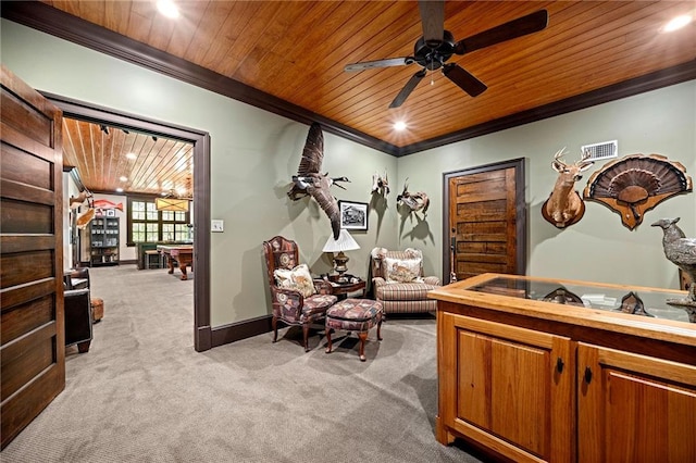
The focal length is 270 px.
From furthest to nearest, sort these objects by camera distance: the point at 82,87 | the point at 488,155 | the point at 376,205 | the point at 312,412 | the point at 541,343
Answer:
the point at 376,205
the point at 488,155
the point at 82,87
the point at 312,412
the point at 541,343

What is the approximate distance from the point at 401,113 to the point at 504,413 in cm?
353

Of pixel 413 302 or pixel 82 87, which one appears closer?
pixel 82 87

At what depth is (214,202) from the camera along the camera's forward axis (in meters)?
2.89

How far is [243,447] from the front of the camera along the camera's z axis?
4.87ft

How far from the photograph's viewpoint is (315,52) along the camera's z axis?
246 cm

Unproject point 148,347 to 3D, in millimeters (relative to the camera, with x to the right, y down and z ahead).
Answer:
(-2087, 1211, 2801)

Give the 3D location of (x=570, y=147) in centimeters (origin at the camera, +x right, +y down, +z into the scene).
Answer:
(280, -106, 337)

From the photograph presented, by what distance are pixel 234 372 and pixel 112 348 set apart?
60.1 inches

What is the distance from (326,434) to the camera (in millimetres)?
1580

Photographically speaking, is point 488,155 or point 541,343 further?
point 488,155

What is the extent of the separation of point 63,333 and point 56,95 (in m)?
1.81

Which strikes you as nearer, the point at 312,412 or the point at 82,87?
the point at 312,412

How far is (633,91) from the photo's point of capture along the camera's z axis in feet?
9.61

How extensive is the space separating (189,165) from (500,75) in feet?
20.3

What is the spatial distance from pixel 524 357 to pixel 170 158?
6.58 metres

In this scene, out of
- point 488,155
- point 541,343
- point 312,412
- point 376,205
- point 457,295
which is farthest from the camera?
point 376,205

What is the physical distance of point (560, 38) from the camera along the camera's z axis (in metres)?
2.26

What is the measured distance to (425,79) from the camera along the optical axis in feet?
9.53

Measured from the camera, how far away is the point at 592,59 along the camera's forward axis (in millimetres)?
2559

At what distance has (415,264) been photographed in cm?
420

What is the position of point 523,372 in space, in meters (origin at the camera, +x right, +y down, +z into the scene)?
(0.80, 0.64, 1.23)

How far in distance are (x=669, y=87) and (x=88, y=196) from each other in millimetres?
7909
